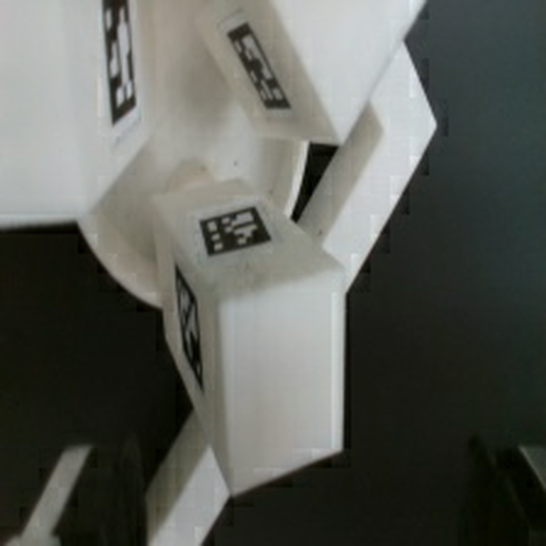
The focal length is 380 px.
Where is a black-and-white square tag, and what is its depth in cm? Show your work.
Pixel: (242, 227)
Endpoints: (206, 238), (265, 223)
Apparent size = √((265 − 206)² + (238 − 223)²) = 61 px
Actual size ≈ 1.9 cm
Distance = focal length × actual size ÷ apparent size = 380 × 1.9 ÷ 61 = 11.8 cm
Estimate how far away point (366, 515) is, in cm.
26.7
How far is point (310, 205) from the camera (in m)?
0.202
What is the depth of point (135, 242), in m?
0.174
